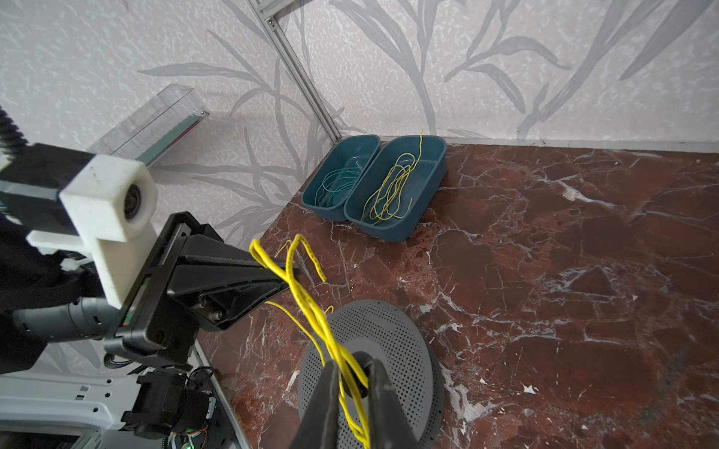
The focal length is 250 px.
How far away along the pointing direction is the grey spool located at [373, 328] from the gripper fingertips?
8.2 inches

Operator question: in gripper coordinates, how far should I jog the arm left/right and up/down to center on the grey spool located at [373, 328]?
right by 1.5 inches / down by 8.1 inches

